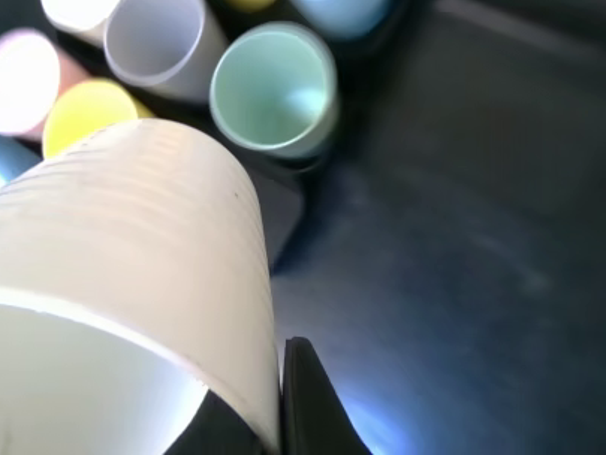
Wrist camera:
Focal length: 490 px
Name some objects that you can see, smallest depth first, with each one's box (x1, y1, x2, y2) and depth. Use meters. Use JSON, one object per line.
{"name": "yellow cup", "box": [42, 79, 154, 159], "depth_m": 0.327}
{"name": "light green cup", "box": [209, 22, 340, 159], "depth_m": 0.327}

